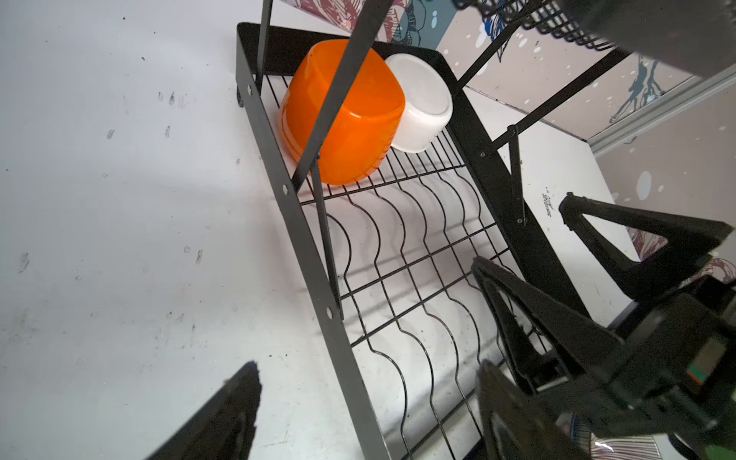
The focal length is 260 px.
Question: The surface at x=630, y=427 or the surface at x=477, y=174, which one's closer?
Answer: the surface at x=630, y=427

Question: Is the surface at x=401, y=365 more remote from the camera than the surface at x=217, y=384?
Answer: yes

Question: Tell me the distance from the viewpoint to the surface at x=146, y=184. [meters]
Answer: about 0.218 metres

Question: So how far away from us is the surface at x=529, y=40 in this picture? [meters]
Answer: about 0.493 metres

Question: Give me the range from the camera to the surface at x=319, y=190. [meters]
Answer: about 0.175 metres

